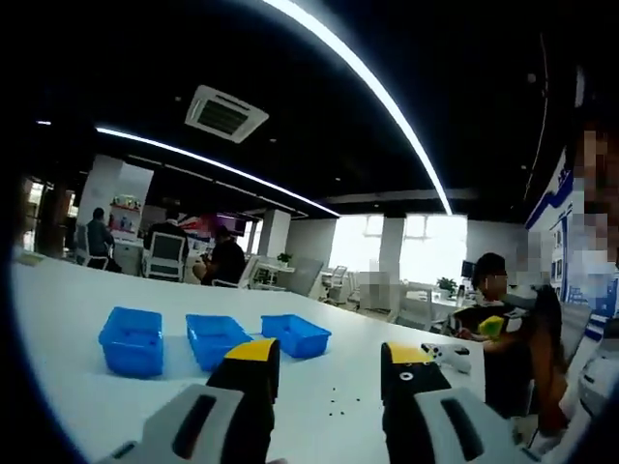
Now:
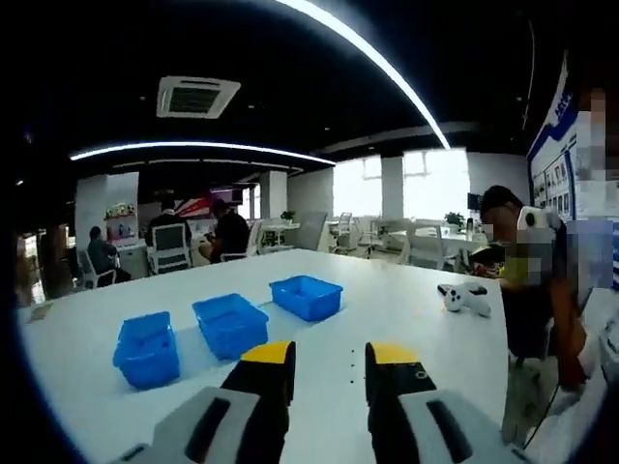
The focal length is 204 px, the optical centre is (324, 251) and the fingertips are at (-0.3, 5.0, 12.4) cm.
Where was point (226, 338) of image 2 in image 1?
[214, 356]
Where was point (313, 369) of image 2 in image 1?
[296, 399]
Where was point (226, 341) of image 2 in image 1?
[214, 358]
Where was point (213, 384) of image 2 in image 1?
[198, 382]
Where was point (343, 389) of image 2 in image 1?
[328, 420]
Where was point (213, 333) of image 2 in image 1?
[202, 348]
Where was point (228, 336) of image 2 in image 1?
[216, 354]
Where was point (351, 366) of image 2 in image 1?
[332, 402]
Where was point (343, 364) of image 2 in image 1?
[326, 400]
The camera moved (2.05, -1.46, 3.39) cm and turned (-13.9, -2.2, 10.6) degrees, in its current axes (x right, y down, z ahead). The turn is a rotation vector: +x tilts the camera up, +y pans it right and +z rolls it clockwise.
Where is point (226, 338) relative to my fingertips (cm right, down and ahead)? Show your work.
Same point in image 1: (214, 356)
Lens distortion: too large to triangulate
Depth ≈ 28.9 cm
Right of the camera ≈ -16.3 cm
Down from the camera ≈ 14.4 cm
From the fingertips = (right, down, depth) - fingertips = (-16.3, 14.4, 28.9) - (-0.3, 5.0, 12.4) = (-16.0, 9.4, 16.5) cm
Between the fingers? no
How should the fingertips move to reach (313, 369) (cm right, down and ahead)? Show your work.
Same point in image 1: (296, 399)
Lens distortion: too large to triangulate
Depth ≈ 28.3 cm
Right of the camera ≈ -1.7 cm
Down from the camera ≈ 18.5 cm
From the fingertips = (right, down, depth) - fingertips = (-1.7, 18.5, 28.3) - (-0.3, 5.0, 12.4) = (-1.4, 13.5, 15.9) cm
Between the fingers? no
